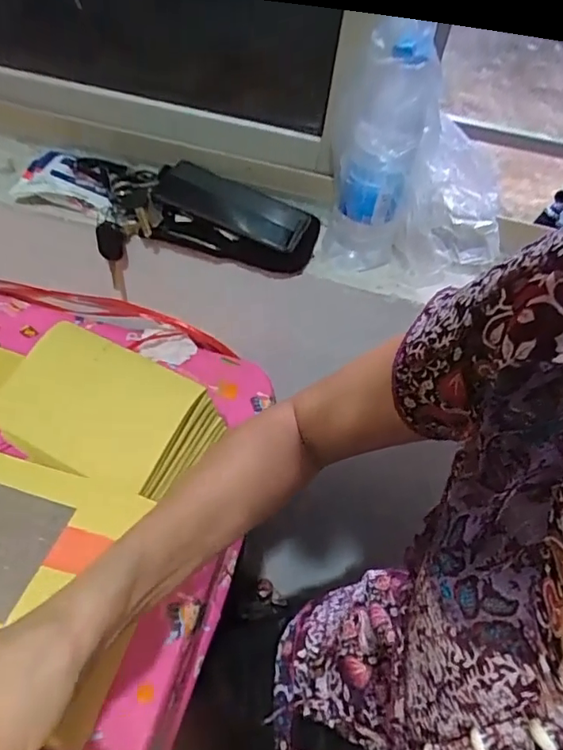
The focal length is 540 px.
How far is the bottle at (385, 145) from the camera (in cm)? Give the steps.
Edges: (411, 21), (346, 269)
Actual span ~ 24.5 cm
Span in the image = sqrt((411 - 346)**2 + (269 - 21)**2) = 256 px
Depth = focal length * actual span / span in the image = 540 * 24.5 / 256 = 51.7 cm
